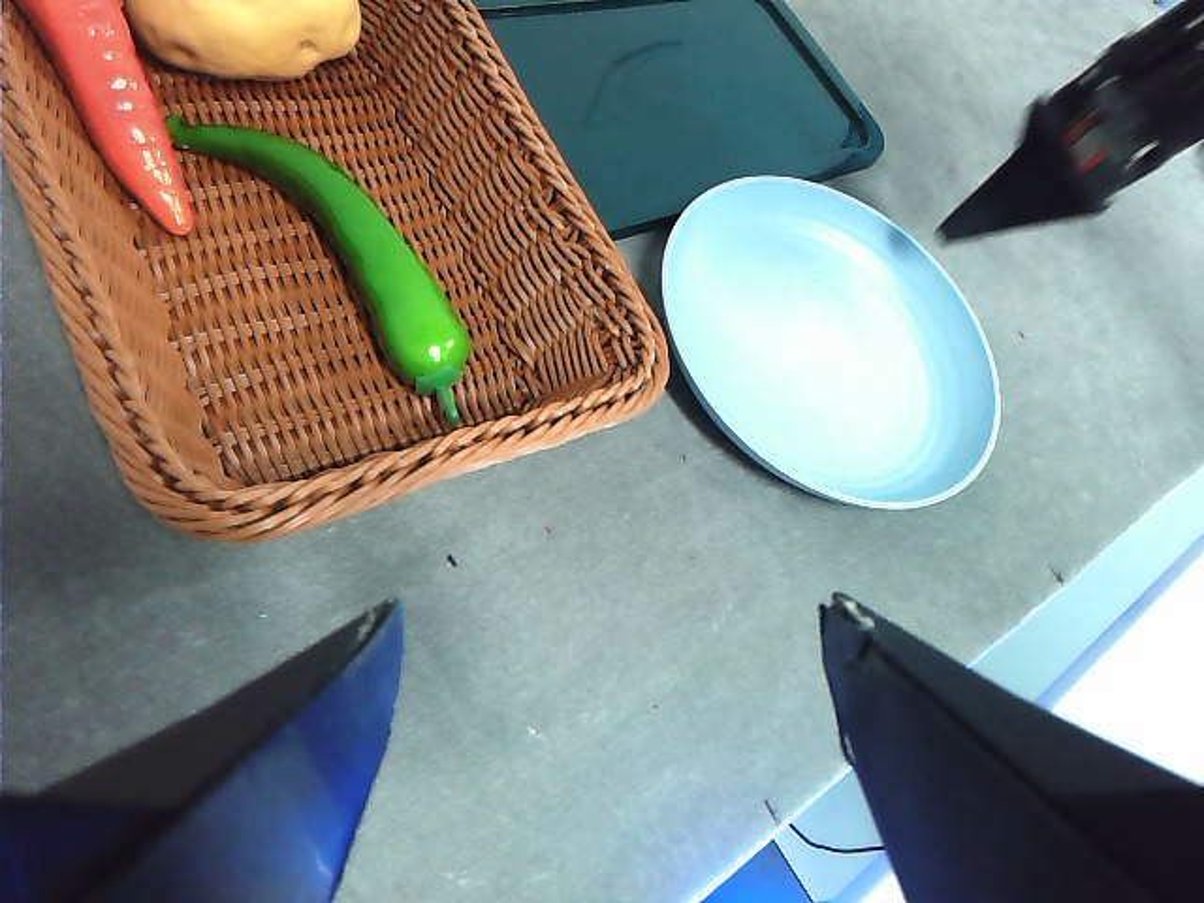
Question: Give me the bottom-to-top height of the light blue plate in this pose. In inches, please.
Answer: 0.9 inches.

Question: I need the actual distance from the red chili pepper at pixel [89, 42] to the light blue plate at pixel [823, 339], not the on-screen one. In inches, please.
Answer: 13.9 inches.

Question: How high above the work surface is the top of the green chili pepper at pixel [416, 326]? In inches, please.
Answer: 1.9 inches.

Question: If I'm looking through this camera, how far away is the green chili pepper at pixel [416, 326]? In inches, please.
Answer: 12.6 inches.

